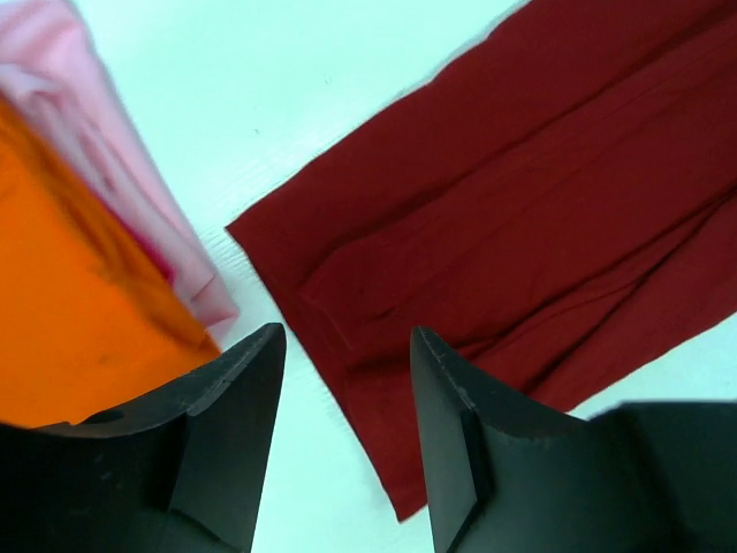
Depth of the spot at pixel column 129, row 278 from the viewer? No need to be exact.
Answer:
approx. 21 centimetres
Say whether the spot at pixel column 703, row 145 is located less than 60 centimetres from the camera that shot this. Reply YES or NO.
Answer:
YES
How far is the pink shirt at column 81, row 115 from the spot at pixel column 559, row 30? No need to be exact.
Answer:
approx. 27 centimetres
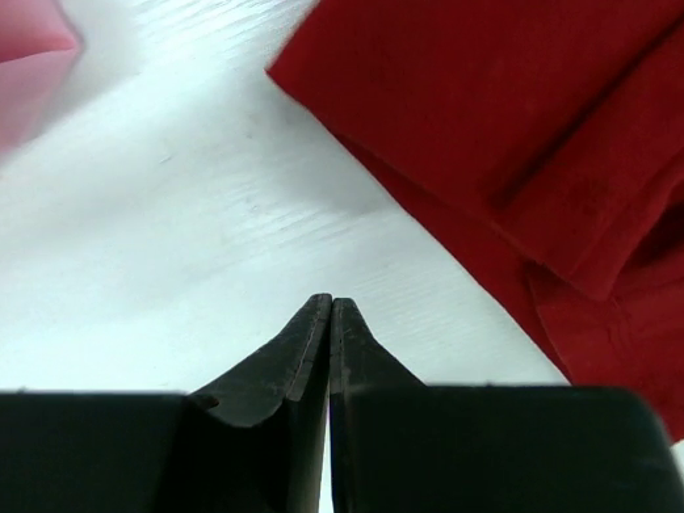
Depth of the spot at pixel column 66, row 190 from the viewer? No need to be exact.
Answer:
approx. 17 centimetres
Say whether the spot at pixel column 482, row 177 is located less than 28 centimetres from the camera that shot this. Reply YES or NO.
Answer:
YES
How far is the spot at pixel column 66, row 190 from the spot at pixel column 113, row 230? No need to be exact.
Answer:
approx. 2 centimetres
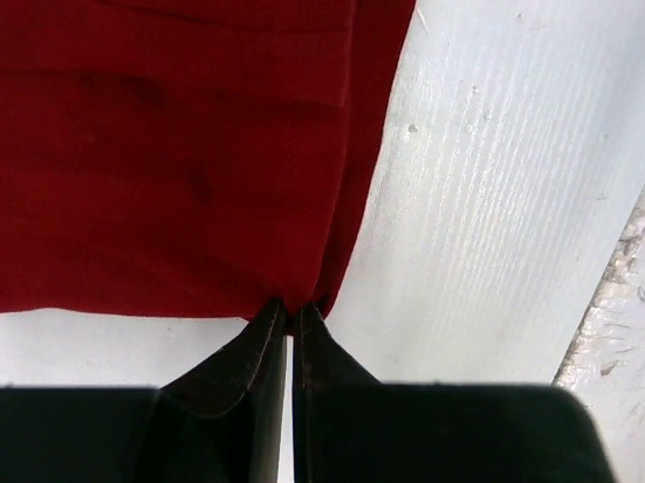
Depth of the dark red t-shirt at column 138, row 146 from the viewer? No need to be exact.
Answer:
approx. 14 centimetres
Say whether the spot at pixel column 220, row 33 is located less than 25 centimetres from the camera that shot this. Reply YES or NO.
Answer:
YES
How far is the dark red t-shirt at column 138, row 146 from the spot at pixel column 638, row 69? No need to be exact.
Answer:
approx. 18 centimetres
